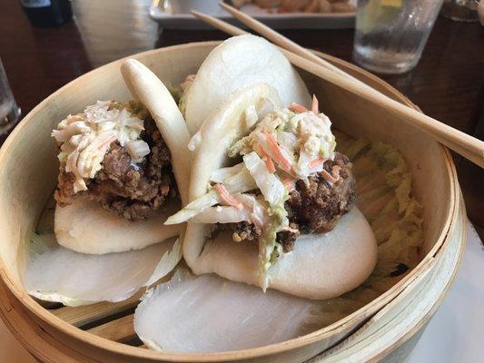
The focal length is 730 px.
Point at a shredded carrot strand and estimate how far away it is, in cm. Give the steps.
Location: (277, 152)
Edge pixels: (265, 132), (288, 170)
Size in pixels = sqrt((288 - 265)^2 + (170 - 132)^2) = 44 px
Physical size: about 1.8 cm
Distance = focal length * physical size / size in pixels = 730 * 1.8 / 44 = 29.9 cm
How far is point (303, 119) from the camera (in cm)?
30.8
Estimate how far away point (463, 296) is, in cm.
35.5
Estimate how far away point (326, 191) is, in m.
0.305
